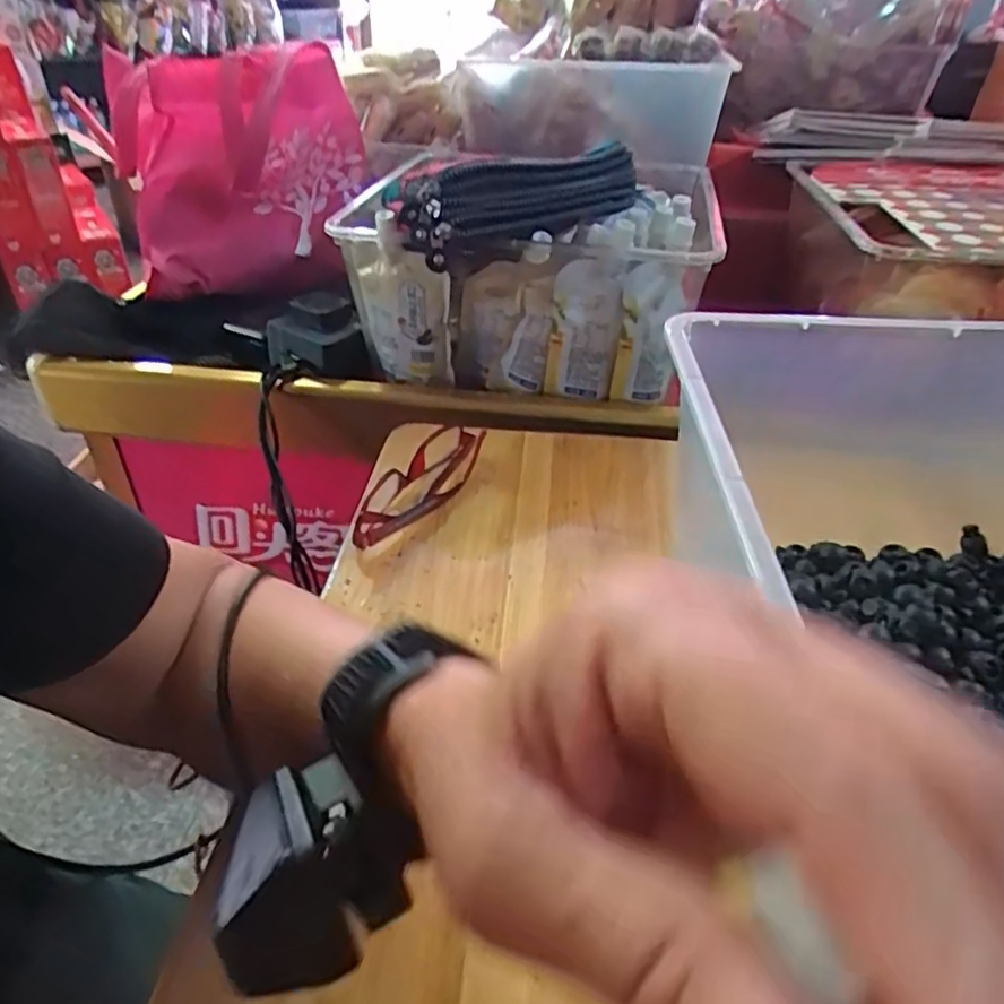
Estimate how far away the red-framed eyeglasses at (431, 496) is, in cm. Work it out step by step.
Endpoints: (351, 543), (485, 431)
Actual size ≈ 11.3 cm
Apparent size = √((485 - 351)² + (543 - 431)²) = 175 px
Focal length ≈ 730 px
Distance = focal length × actual size / apparent size = 730 × 11.3 / 175 = 47.1 cm
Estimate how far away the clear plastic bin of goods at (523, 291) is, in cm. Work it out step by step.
Endpoints: (325, 231), (724, 254)
Actual size ≈ 31.5 cm
Apparent size = √((724 - 325)² + (254 - 231)²) = 400 px
Distance = focal length × actual size / apparent size = 730 × 31.5 / 400 = 57.5 cm
